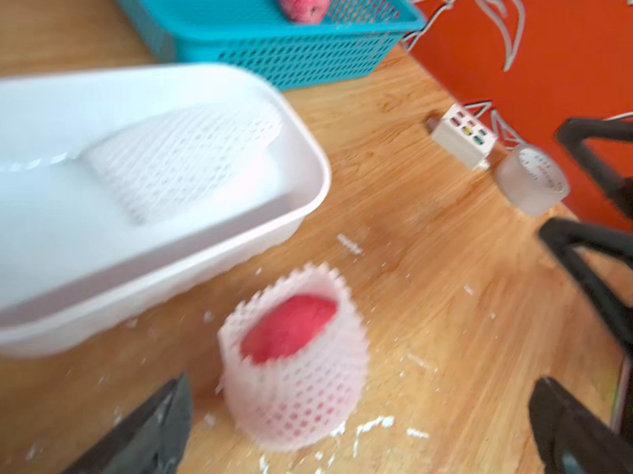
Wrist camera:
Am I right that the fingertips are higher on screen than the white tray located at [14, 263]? No
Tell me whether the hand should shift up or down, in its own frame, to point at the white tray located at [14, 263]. Down
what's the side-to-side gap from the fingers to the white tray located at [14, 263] Left 22.2 centimetres
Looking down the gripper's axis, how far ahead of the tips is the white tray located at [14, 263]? 11.4 centimetres
